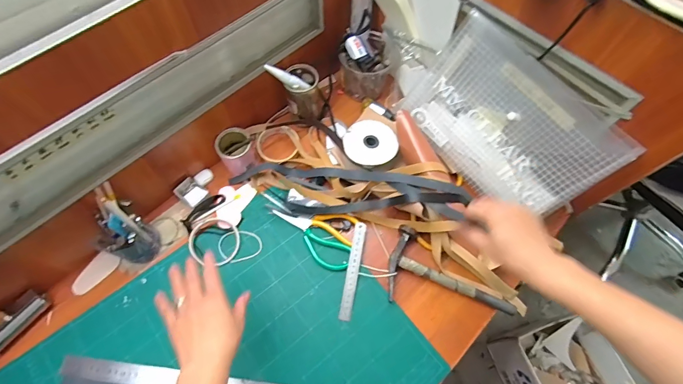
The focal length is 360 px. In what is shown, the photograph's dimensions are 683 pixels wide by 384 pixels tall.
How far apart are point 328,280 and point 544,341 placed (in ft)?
3.191

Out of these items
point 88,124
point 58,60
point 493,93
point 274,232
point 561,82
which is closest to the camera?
point 58,60

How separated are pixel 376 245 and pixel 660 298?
1.306m

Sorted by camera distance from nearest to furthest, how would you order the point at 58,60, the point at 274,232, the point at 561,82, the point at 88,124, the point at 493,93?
the point at 58,60, the point at 88,124, the point at 561,82, the point at 493,93, the point at 274,232

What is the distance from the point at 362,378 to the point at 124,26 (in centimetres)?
58.3

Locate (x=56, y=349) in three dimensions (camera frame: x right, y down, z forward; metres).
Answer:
(-0.455, 0.251, 0.570)

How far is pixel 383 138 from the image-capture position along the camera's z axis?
67.0 cm

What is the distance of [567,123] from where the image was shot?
1.783 ft

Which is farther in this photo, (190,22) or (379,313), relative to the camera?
(379,313)

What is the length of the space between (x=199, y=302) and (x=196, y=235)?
0.758ft

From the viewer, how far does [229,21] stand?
0.520 meters

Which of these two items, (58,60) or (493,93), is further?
(493,93)

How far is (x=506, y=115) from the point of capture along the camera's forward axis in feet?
1.945

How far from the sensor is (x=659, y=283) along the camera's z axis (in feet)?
4.299

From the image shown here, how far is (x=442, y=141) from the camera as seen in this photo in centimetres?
68.3

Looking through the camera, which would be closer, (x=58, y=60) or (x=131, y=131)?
(x=58, y=60)

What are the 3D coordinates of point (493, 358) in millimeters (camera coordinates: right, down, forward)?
(521, 571, 1224)

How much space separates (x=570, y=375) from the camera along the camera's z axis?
3.747ft

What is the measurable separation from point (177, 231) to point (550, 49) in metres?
0.681

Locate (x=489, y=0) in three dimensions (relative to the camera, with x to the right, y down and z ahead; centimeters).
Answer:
(22.7, -29.5, 54.8)

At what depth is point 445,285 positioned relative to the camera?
609 mm

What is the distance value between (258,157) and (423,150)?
1.054 feet

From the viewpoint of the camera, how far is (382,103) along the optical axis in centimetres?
78.4
